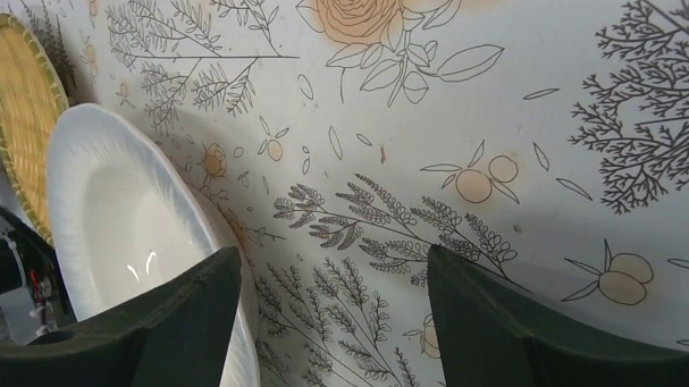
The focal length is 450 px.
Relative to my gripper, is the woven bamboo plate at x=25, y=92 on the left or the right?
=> left
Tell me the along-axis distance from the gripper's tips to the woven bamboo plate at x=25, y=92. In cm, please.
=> 20.4
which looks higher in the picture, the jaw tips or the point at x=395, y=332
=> the jaw tips
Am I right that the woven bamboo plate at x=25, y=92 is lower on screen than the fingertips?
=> no
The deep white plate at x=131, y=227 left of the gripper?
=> yes
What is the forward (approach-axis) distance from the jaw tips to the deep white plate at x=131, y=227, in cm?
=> 8.1
